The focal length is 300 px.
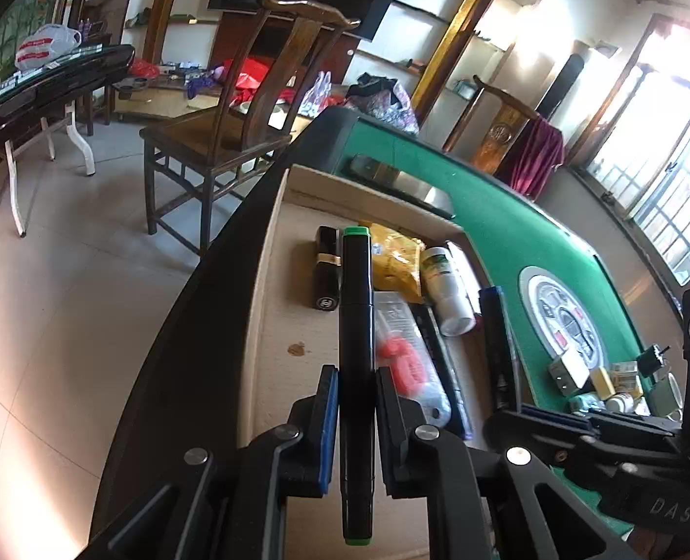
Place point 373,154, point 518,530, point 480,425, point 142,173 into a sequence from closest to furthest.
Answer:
point 518,530 → point 480,425 → point 373,154 → point 142,173

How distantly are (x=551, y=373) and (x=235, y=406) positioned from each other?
0.314 m

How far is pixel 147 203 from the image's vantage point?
39.13 inches

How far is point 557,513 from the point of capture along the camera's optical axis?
0.041m

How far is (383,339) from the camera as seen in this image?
19.5 cm

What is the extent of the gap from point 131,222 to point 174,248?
0.301m

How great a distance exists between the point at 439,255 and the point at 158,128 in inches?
40.40

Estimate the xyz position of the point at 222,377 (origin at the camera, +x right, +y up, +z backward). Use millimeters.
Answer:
(-71, -55, -156)

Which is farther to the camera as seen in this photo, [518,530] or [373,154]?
[373,154]

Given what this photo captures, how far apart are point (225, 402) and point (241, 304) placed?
0.224 feet

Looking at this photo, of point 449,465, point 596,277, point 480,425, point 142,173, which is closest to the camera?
point 449,465

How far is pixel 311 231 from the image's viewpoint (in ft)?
0.839

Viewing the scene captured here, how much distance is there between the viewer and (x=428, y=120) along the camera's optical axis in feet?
6.181

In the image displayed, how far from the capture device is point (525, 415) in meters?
0.105

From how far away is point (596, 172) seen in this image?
1468 mm

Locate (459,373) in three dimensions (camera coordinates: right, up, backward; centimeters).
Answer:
(9.0, -7.3, -21.8)

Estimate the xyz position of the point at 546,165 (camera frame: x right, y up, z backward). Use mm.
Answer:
(887, 526, -1052)

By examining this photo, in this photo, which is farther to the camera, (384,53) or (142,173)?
(384,53)

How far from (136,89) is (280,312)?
158.6 cm

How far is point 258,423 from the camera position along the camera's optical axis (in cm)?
14.1

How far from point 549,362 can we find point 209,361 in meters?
0.341

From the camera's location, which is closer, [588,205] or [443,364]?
[443,364]

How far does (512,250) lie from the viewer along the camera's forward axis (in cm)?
42.5
